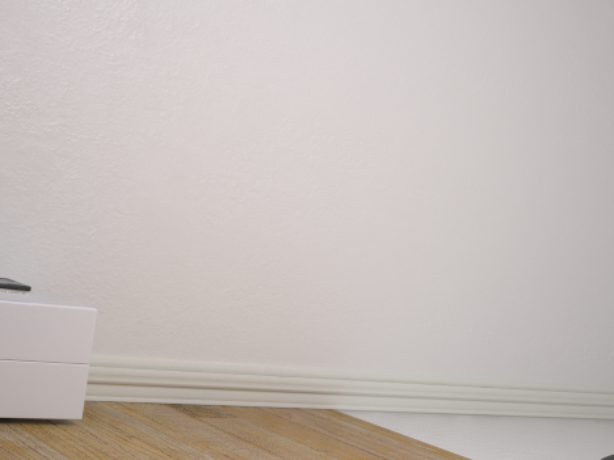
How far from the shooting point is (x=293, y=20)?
5129mm

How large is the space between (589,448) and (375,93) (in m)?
1.92

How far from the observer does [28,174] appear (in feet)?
15.0

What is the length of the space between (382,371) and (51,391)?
1875 mm

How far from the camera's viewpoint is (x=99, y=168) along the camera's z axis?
472cm

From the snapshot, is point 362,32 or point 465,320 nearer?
point 362,32

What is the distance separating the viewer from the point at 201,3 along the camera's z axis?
16.1 ft

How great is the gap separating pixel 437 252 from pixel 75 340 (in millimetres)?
2094

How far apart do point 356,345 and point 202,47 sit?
1.55m

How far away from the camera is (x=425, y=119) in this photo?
18.2 feet

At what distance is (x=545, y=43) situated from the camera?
5.92 m

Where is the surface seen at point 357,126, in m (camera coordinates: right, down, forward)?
(0.23, -0.48, 5.35)

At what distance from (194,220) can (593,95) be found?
2422 millimetres

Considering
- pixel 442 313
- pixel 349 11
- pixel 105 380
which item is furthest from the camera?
pixel 442 313

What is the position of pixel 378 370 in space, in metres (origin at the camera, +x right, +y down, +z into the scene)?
(0.34, 0.67, 5.52)

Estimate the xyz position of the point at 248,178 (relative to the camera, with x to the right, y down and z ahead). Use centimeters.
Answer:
(-25, -22, 507)

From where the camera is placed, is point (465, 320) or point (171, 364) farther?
point (465, 320)

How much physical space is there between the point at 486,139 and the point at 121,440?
8.49ft

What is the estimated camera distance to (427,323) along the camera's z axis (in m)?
5.65

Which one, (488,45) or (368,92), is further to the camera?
(488,45)

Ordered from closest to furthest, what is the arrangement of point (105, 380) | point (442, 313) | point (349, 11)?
point (105, 380), point (349, 11), point (442, 313)

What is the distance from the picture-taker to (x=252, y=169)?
16.7 feet

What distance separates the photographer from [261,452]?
4.14 metres
